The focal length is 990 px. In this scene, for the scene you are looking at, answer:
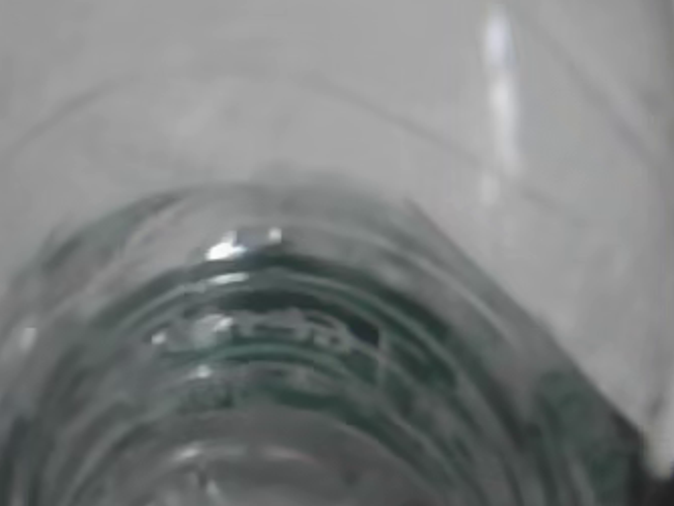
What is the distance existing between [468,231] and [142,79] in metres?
0.103

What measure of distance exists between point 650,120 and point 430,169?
0.070 m

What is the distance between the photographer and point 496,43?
1.022 feet

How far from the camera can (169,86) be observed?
27.9 centimetres

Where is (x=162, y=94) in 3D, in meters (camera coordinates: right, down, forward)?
(-0.049, -0.045, 0.276)

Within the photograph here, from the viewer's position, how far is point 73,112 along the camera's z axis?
26.7cm

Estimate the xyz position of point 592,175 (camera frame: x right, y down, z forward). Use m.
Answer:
(0.067, -0.021, 0.272)

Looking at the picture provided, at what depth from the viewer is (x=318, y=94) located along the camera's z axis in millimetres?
283

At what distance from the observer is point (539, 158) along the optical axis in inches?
10.80

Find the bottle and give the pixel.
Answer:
(310, 288)

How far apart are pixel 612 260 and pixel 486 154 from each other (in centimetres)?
4.4

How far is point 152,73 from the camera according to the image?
11.10 inches

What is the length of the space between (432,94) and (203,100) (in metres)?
0.067

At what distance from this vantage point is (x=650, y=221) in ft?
0.858

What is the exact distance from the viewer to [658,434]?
21.9 cm
